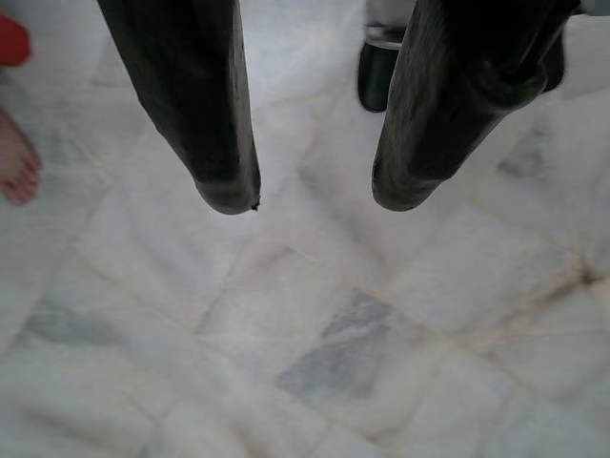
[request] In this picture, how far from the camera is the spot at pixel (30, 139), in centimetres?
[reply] 66.0
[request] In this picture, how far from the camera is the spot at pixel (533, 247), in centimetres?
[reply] 63.5
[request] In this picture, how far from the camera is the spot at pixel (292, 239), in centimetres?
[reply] 65.5
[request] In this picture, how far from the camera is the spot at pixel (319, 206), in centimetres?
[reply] 64.2
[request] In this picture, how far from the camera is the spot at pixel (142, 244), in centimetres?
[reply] 67.6
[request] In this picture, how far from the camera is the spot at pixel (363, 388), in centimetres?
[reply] 69.4
